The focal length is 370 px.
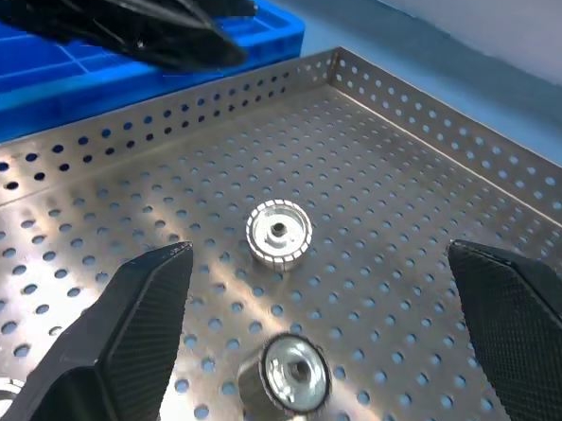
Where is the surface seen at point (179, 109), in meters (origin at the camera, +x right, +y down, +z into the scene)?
(-0.084, -0.083, 0.306)

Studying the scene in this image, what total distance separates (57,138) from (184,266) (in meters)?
0.208

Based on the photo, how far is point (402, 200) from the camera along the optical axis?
325 millimetres

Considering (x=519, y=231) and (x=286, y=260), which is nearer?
(x=286, y=260)

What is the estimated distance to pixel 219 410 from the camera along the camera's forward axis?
0.184m

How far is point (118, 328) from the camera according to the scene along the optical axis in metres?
0.062

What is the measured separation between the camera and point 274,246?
0.240m

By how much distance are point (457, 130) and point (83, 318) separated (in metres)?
0.376

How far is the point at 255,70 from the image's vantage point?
1.134 ft

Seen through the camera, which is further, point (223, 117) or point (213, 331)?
point (223, 117)

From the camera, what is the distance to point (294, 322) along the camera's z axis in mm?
228

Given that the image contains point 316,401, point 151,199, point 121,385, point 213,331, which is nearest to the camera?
point 121,385

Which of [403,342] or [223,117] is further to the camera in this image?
[223,117]

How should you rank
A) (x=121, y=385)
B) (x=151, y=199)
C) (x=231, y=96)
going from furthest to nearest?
(x=231, y=96)
(x=151, y=199)
(x=121, y=385)

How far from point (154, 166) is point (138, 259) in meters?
0.233

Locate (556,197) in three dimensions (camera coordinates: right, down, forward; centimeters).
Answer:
(24.1, -1.1, 32.6)

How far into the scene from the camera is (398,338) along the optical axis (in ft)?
0.760

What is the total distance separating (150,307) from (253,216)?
17.6 cm

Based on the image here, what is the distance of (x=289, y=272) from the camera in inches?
9.95

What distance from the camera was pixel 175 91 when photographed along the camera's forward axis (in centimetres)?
30.7

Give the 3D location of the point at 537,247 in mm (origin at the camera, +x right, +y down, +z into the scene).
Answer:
(213, 31, 310)

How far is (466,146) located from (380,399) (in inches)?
10.34

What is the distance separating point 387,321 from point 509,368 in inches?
6.79
